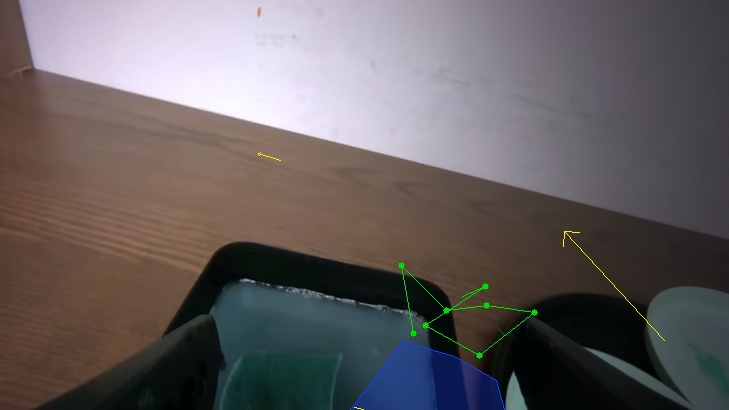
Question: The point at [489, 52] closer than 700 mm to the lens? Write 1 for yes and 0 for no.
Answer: 1

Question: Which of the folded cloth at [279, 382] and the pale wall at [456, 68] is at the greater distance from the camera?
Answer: The pale wall

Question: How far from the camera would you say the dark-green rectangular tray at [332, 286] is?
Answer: 313 mm

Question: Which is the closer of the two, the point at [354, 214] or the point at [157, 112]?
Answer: The point at [354, 214]

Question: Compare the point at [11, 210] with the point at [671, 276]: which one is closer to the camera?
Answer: The point at [11, 210]

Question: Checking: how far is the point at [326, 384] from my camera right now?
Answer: 227 mm

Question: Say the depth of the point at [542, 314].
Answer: 350 mm

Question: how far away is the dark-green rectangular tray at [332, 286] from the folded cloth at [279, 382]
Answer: 101 mm

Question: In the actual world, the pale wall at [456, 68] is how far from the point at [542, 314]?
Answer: 369 mm

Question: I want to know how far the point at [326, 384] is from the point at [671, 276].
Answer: 519 mm

